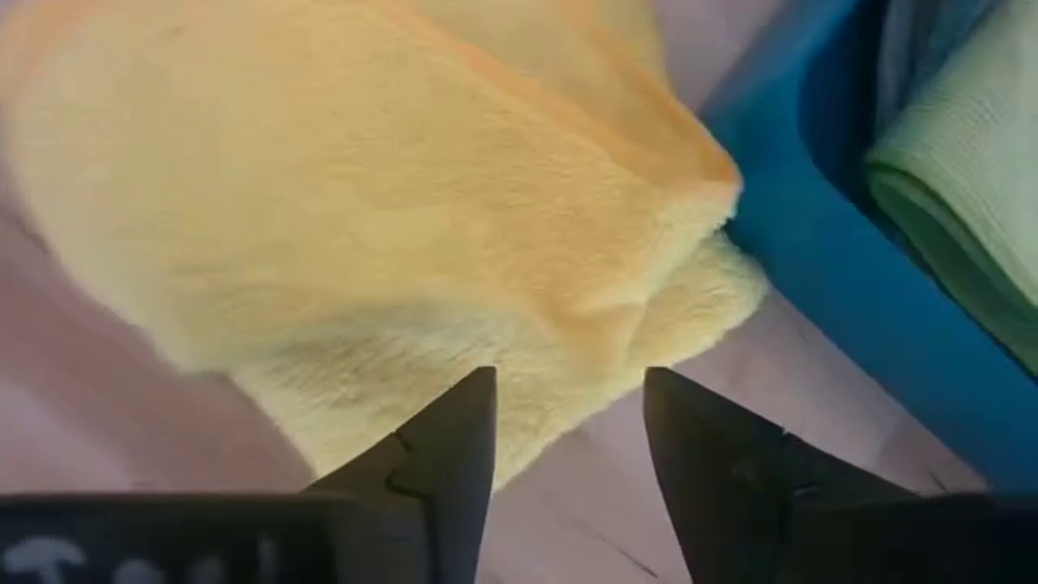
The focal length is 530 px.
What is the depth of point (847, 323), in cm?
15.7
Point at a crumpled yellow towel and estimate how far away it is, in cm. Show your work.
Location: (375, 213)
Edge pixels: (49, 244), (730, 244)
Size in the image = 730 - 49 = 681 px
Actual size ≈ 18.9 cm
Distance from the camera = focal length × actual size / size in the image = 530 × 18.9 / 681 = 14.7 cm
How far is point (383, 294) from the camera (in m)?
0.142
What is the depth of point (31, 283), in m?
0.136
